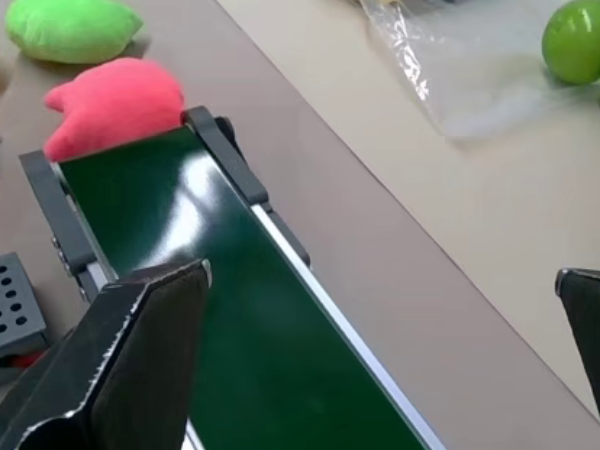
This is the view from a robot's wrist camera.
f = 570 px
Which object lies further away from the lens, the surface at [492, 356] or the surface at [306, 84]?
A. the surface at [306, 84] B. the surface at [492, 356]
A
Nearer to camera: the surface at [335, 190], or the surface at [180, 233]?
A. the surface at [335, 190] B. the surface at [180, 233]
B
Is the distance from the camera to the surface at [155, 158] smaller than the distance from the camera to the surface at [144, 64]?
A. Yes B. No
A
